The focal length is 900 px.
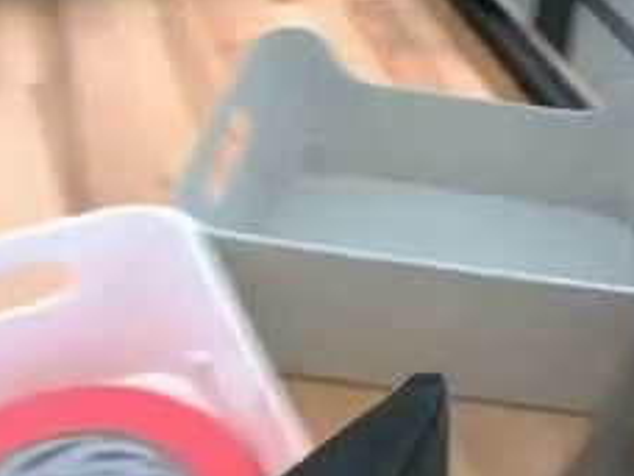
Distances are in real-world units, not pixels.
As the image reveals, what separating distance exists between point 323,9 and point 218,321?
1.078 feet

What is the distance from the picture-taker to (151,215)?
1.053 feet

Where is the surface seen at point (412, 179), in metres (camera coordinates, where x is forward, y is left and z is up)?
(0.450, -0.049, 0.029)

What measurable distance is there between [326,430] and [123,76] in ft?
0.85

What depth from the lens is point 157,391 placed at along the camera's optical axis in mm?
332

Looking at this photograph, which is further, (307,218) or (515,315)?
(307,218)

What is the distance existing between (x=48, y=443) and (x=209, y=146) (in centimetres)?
11.9

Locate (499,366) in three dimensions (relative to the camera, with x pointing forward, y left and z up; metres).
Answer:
(0.338, -0.070, -0.049)

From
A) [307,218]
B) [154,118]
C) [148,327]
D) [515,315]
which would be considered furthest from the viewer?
[154,118]

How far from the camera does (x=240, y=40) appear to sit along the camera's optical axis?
0.56 m

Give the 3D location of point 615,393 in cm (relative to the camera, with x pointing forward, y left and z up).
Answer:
(30.4, -10.5, -5.5)

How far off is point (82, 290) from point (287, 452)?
4.29 inches

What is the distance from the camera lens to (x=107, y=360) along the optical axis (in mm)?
352

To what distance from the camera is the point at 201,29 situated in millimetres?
562

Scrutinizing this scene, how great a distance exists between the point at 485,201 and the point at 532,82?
0.10 meters

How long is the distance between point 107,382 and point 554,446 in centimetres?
17.0

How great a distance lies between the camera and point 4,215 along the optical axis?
44.6 centimetres

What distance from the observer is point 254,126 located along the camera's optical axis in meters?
0.40

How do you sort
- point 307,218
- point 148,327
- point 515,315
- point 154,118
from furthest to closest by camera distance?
point 154,118
point 307,218
point 148,327
point 515,315

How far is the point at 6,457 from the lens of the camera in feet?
1.05

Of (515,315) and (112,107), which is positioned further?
(112,107)

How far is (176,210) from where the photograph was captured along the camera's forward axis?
0.33 metres

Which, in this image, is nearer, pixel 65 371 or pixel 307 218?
pixel 65 371
